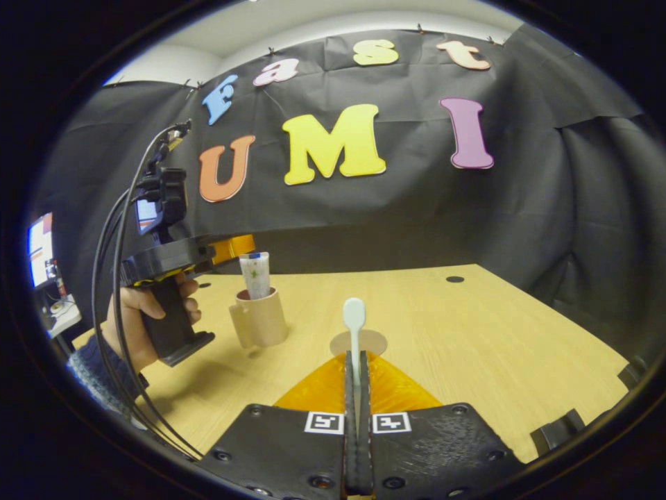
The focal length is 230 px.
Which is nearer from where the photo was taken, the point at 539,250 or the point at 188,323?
the point at 188,323

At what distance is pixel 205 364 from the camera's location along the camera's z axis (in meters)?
0.290

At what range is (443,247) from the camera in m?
0.686

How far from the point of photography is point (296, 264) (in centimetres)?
80.9

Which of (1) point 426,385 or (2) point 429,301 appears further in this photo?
(2) point 429,301

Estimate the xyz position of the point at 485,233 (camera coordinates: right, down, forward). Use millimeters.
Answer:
(516, -68, 623)

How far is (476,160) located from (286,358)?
0.791m

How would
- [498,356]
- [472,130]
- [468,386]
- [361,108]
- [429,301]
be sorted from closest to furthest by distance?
1. [468,386]
2. [498,356]
3. [429,301]
4. [472,130]
5. [361,108]

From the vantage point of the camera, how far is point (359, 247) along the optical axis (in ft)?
2.460

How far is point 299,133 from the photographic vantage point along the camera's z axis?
749 millimetres

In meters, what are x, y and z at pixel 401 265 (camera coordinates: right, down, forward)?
(0.234, 0.061, 0.735)

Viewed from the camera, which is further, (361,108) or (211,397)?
(361,108)

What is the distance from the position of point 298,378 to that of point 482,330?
323 millimetres

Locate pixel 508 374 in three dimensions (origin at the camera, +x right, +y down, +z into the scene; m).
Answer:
(0.233, 0.194, 0.181)

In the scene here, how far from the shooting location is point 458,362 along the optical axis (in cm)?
24.6

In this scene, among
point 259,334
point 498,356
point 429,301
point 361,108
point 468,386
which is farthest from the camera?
point 361,108

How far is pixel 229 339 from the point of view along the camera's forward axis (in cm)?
37.8

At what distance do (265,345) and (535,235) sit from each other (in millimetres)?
885

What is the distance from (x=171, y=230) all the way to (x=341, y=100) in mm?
1085

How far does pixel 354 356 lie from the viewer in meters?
0.124

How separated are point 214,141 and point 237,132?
0.162 m

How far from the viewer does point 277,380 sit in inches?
10.39

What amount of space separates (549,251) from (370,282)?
2.258 feet
